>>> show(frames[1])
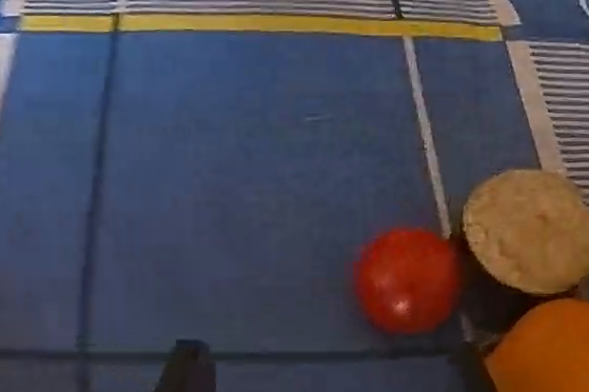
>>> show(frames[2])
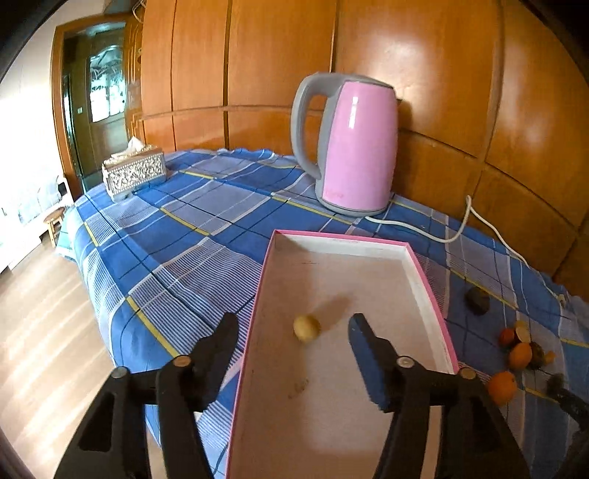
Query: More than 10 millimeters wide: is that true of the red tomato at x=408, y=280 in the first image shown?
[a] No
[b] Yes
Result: b
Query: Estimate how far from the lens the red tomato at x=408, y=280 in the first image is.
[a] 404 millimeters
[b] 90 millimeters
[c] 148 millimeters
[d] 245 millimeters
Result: c
